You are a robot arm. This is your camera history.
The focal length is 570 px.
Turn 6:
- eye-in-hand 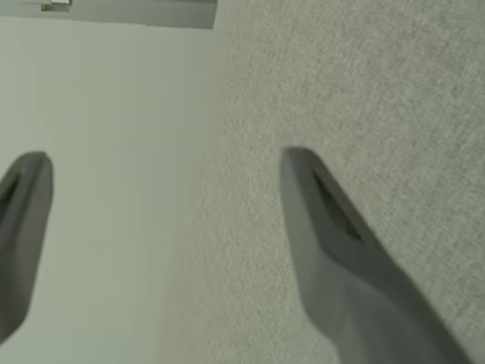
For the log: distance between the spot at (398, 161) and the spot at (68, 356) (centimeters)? 104.3
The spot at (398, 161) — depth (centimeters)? 20.6
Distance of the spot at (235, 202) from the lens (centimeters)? 34.9
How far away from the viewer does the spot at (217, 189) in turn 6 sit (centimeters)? 38.8
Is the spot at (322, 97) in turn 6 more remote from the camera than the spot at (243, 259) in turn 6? No.
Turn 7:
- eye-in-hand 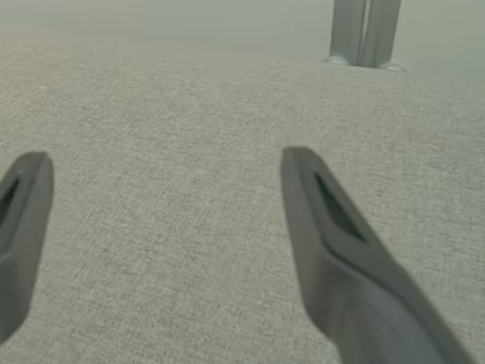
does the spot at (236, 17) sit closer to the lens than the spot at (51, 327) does No.
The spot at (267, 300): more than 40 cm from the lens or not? No.
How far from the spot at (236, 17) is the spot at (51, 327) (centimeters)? 58.8
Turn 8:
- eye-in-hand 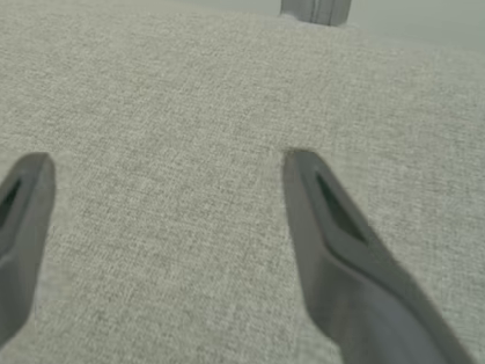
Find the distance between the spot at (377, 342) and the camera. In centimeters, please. 7.7
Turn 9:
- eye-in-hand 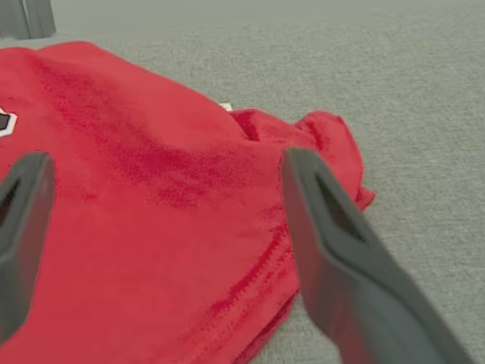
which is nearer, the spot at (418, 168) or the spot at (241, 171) spot at (241, 171)
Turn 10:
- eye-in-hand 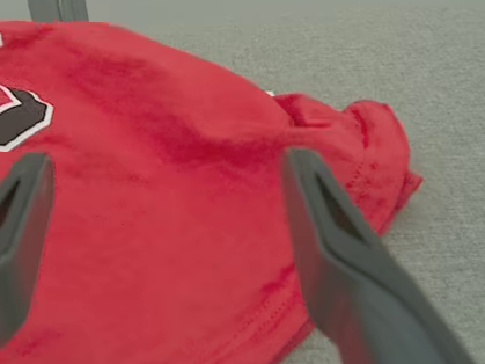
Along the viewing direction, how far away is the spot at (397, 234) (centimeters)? 24.1
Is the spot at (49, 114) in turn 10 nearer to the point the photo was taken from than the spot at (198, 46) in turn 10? Yes.
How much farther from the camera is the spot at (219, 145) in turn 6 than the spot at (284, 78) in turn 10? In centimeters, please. 5.4
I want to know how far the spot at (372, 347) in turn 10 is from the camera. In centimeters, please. 7.7
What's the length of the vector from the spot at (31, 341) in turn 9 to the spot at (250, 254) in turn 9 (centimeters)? 8.3
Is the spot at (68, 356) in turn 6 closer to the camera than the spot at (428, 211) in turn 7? No.
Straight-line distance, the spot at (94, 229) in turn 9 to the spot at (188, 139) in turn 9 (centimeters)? 5.4
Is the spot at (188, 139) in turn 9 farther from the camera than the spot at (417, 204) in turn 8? Yes.
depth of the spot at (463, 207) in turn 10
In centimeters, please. 25.5
